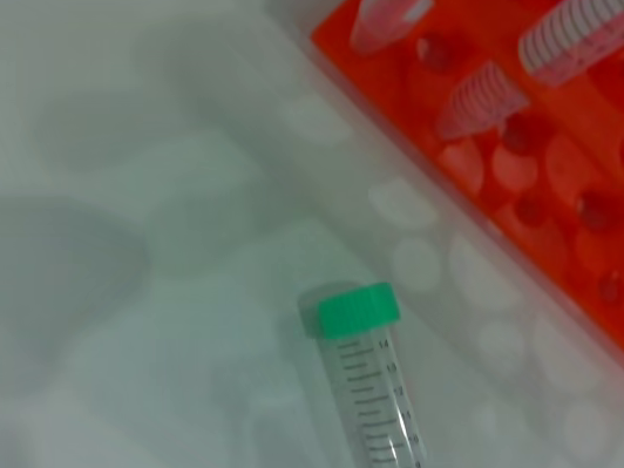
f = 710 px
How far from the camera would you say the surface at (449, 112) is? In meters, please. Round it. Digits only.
0.21
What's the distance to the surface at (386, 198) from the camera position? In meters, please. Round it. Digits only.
0.22
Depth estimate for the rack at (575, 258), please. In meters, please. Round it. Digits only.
0.22
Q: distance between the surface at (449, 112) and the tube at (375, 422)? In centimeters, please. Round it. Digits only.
9
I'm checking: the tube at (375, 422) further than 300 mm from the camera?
no
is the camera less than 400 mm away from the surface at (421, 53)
yes
